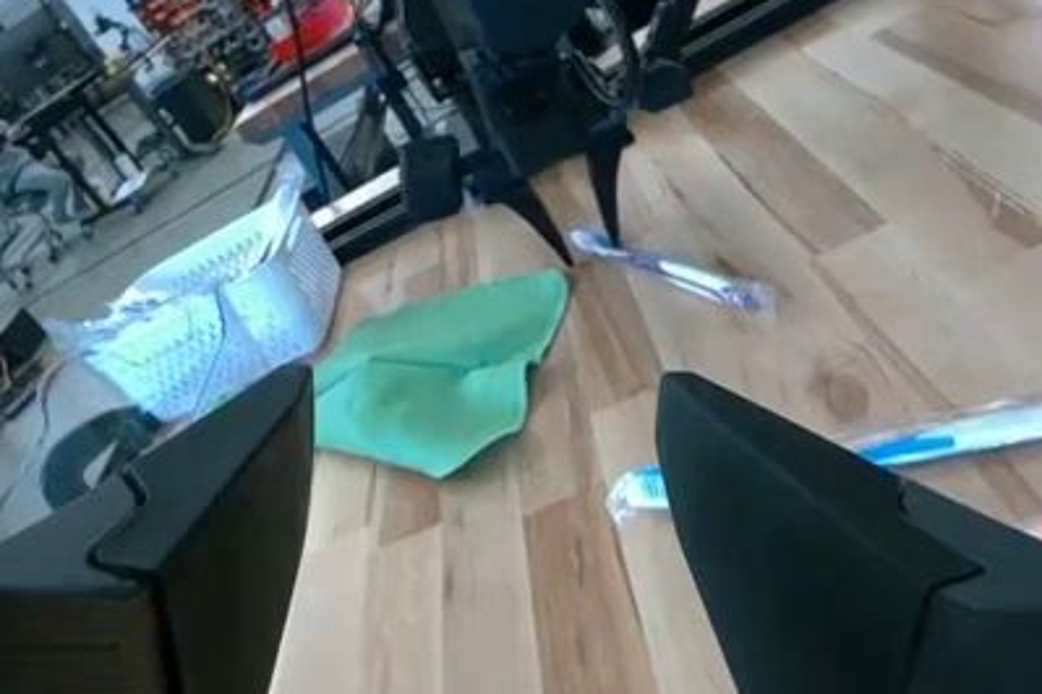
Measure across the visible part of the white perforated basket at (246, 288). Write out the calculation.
Real size ≈ 20.4 cm
Edge pixels: (113, 378), (331, 254)
Size in pixels = √((331 − 113)² + (378 − 254)²) = 251 px
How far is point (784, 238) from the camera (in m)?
0.465
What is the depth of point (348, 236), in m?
0.791
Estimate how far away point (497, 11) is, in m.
0.410
